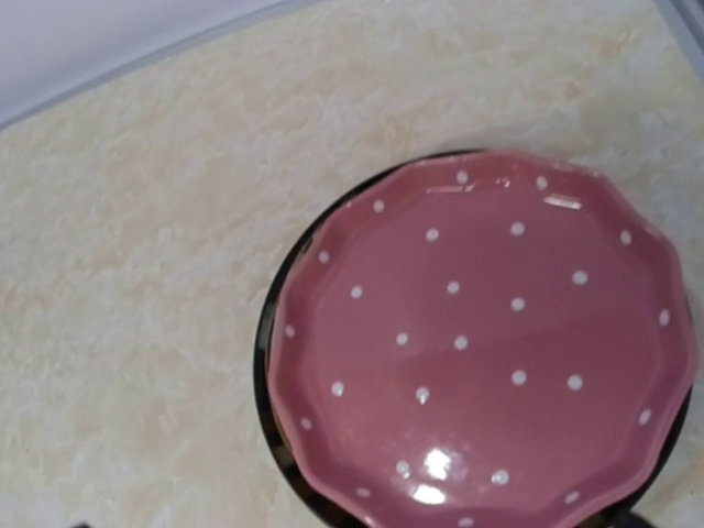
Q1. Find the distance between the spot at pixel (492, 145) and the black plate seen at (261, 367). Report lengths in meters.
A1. 0.202 m

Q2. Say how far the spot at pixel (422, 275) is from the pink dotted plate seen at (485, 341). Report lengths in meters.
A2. 0.048 m

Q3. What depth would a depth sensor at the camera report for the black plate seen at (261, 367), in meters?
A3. 0.296 m

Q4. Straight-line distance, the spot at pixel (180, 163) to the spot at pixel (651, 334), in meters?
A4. 0.359 m

